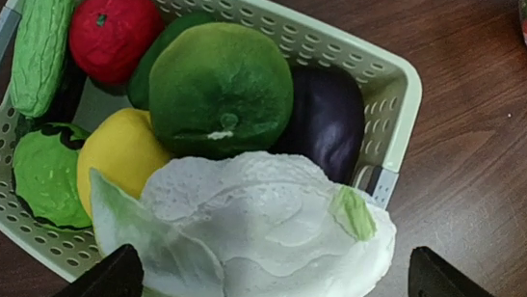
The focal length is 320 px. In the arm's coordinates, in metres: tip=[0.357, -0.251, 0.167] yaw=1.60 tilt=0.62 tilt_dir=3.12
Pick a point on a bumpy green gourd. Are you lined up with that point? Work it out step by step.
Bumpy green gourd: pixel (39, 53)
Spot straight below the gripper: (273, 258)
Gap right in the image ≈ -0.160 m
Gap up in the image ≈ 0.101 m
Image right, in the arm's axes = (cos(yaw), sin(yaw)) = (cos(1.60), sin(1.60)) = (-0.029, 1.000)
Image up, in the arm's axes = (-sin(yaw), cos(yaw)) = (-1.000, -0.029)
Move = gap right × image right + gap up × image up = -0.160 × (-0.029, 1.000) + 0.101 × (-1.000, -0.029) = (-0.096, -0.163) m
New position = tip + move = (0.357, -0.251) + (-0.096, -0.163) = (0.261, -0.414) m
Distance to move = √((-0.096)² + (-0.163)²) = 0.189 m
Lined up (within 0.02 m)? 0.189 ≥ 0.02, so no
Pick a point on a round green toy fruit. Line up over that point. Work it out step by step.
Round green toy fruit: pixel (221, 82)
Spot straight below the gripper: (273, 258)
Gap right in the image ≈ -0.023 m
Gap up in the image ≈ 0.069 m
Image right, in the arm's axes = (cos(yaw), sin(yaw)) = (cos(1.60), sin(1.60)) = (-0.029, 1.000)
Image up, in the arm's axes = (-sin(yaw), cos(yaw)) = (-1.000, -0.029)
Move = gap right × image right + gap up × image up = -0.023 × (-0.029, 1.000) + 0.069 × (-1.000, -0.029) = (-0.068, -0.025) m
New position = tip + move = (0.357, -0.251) + (-0.068, -0.025) = (0.289, -0.276) m
Distance to move = √((-0.068)² + (-0.025)²) = 0.072 m
Lined up to begin with (within 0.02 m)? 0.072 ≥ 0.02, so no
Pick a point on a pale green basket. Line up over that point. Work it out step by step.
Pale green basket: pixel (390, 84)
Spot straight below the gripper: (273, 258)
Gap right in the image ≈ 0.078 m
Gap up in the image ≈ 0.084 m
Image right, in the arm's axes = (cos(yaw), sin(yaw)) = (cos(1.60), sin(1.60)) = (-0.029, 1.000)
Image up, in the arm's axes = (-sin(yaw), cos(yaw)) = (-1.000, -0.029)
Move = gap right × image right + gap up × image up = 0.078 × (-0.029, 1.000) + 0.084 × (-1.000, -0.029) = (-0.086, 0.076) m
New position = tip + move = (0.357, -0.251) + (-0.086, 0.076) = (0.271, -0.175) m
Distance to move = √((-0.086)² + 0.076²) = 0.115 m
Lined up to begin with (within 0.02 m)? 0.115 ≥ 0.02, so no
